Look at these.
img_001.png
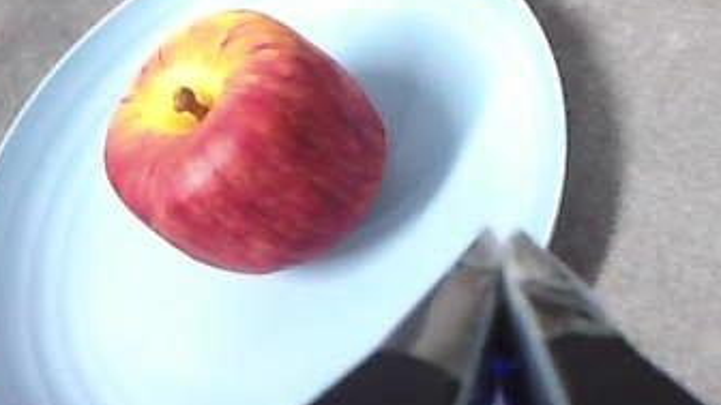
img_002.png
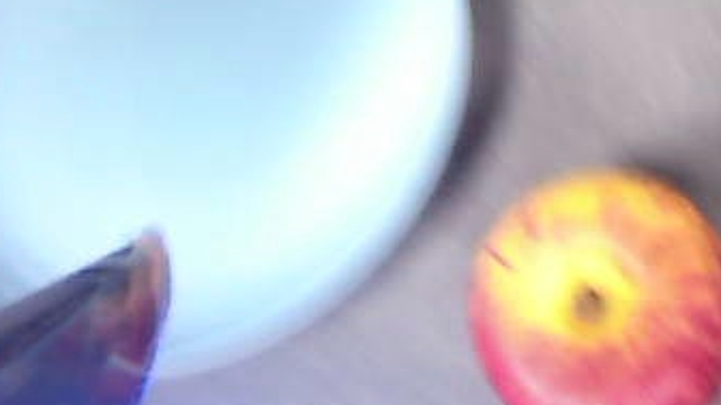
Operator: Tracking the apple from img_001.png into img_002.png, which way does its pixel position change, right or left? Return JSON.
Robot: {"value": "right"}
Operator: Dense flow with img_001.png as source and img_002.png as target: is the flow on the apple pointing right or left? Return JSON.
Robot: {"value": "right"}
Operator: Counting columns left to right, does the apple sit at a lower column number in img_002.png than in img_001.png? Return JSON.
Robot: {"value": "no"}
